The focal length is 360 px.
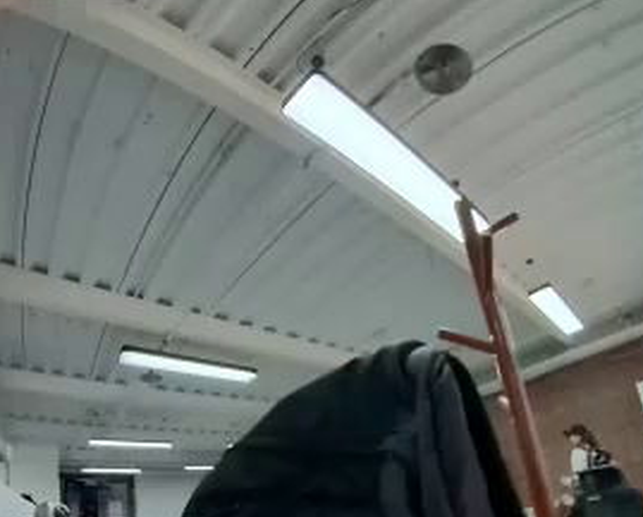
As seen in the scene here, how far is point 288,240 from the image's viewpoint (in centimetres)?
261.9

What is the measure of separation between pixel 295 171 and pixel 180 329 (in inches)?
70.69

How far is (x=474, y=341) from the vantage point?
0.494m

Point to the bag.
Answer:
[357, 443]

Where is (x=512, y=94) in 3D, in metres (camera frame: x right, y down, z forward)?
(0.877, -0.881, 1.667)

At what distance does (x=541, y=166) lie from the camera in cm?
199.6

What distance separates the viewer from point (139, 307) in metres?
3.054

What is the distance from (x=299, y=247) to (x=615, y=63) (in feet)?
7.197

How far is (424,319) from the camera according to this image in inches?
141.54

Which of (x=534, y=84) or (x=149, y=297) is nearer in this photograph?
(x=534, y=84)

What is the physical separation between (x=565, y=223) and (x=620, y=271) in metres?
1.232

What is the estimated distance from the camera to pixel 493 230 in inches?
24.51

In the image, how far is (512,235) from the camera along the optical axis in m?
2.521

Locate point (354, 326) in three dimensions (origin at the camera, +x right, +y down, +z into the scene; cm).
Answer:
(32.1, 67.7, 366.2)

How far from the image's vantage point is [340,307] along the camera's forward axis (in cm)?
335.7

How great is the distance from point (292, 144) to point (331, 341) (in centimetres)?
254.7

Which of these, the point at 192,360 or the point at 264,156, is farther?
the point at 192,360

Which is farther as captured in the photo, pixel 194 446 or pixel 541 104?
pixel 194 446
